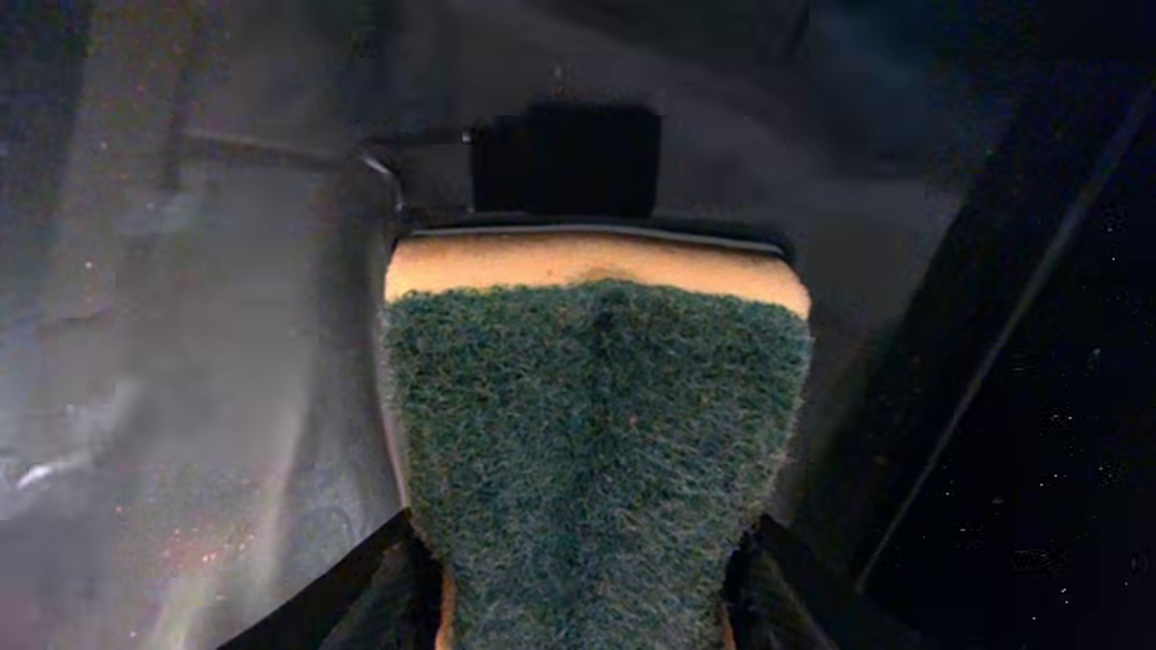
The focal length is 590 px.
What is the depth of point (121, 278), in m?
0.098
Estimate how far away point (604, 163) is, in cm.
9.6
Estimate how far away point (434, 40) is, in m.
0.090
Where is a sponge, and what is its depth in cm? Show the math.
Location: (600, 352)
Opposite edges: (409, 441), (784, 441)
Apparent size = 784 − 409 = 375 px
Real size ≈ 4.9 cm
Distance = focal length × real size / apparent size = 590 × 4.9 / 375 = 7.7 cm
